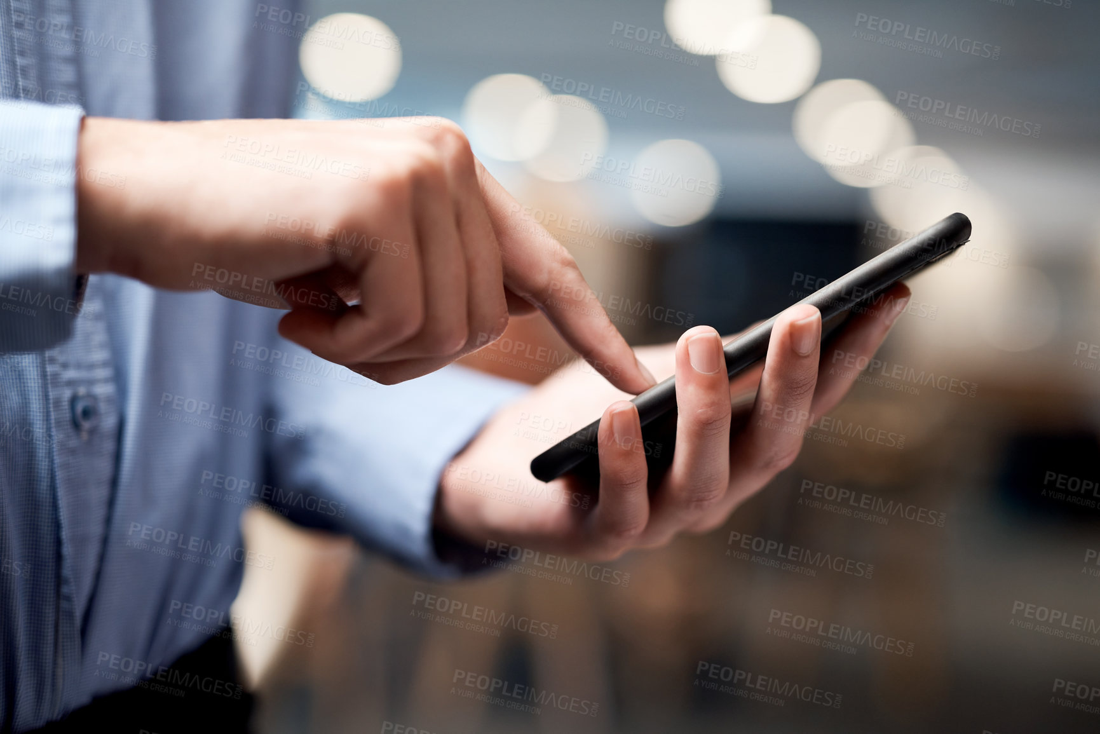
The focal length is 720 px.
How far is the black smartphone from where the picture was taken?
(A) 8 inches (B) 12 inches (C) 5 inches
A
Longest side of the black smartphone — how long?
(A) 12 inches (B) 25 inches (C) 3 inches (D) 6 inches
D
